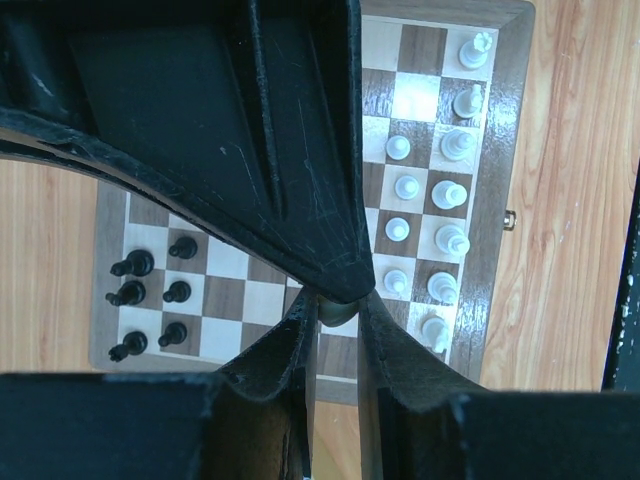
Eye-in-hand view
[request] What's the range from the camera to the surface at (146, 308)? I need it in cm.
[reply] About 32.2 centimetres.
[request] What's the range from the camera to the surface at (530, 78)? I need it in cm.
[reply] About 30.0 centimetres.
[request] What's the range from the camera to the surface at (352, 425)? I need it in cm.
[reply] About 33.8 centimetres.
